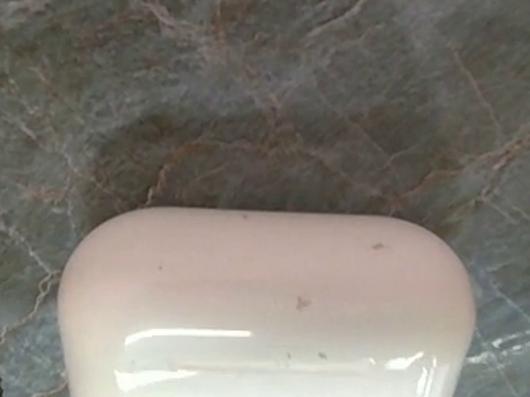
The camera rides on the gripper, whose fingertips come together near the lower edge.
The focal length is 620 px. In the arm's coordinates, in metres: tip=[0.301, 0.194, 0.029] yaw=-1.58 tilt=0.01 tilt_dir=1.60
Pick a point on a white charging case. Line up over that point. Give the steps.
White charging case: pixel (266, 315)
Going straight down, the gripper lands at: (287, 382)
Offset right in the picture ≈ -0.003 m
Offset up in the picture ≈ 0.014 m
Picture right, in the arm's axes = (cos(yaw), sin(yaw)) = (cos(-1.58), sin(-1.58)) = (-0.009, -1.000)
Picture up, in the arm's axes = (-sin(yaw), cos(yaw)) = (1.000, -0.009)
Move = offset right · picture right + offset up · picture up = -0.003 · (-0.009, -1.000) + 0.014 · (1.000, -0.009) = (0.014, 0.003) m
New position = tip + move = (0.301, 0.194) + (0.014, 0.003) = (0.315, 0.197) m
Distance to move = √(0.014² + 0.003²) = 0.014 m
Lined up before moving (within 0.02 m)? 0.014 < 0.02, so yes
